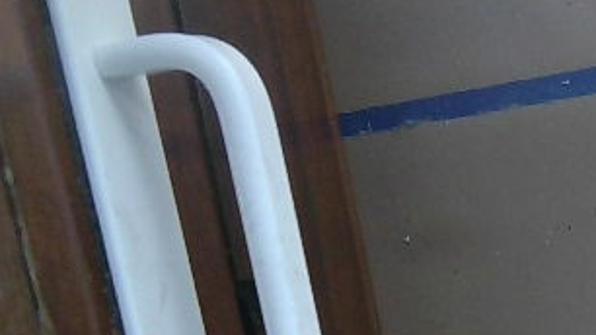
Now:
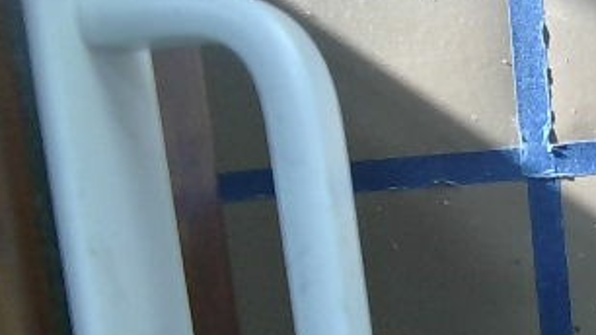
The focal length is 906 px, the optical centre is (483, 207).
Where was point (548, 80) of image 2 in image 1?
out of view
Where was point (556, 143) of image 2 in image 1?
out of view
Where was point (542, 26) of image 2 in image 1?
out of view
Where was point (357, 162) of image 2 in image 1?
out of view
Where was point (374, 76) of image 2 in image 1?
out of view
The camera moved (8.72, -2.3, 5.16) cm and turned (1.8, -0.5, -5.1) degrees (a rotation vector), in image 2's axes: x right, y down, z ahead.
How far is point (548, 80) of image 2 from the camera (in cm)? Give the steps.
Same point in image 1: out of view, so can't triangulate
Depth by eye ≈ 27.0 cm
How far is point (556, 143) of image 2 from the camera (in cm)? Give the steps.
Same point in image 1: out of view, so can't triangulate
Depth by eye ≈ 27.1 cm
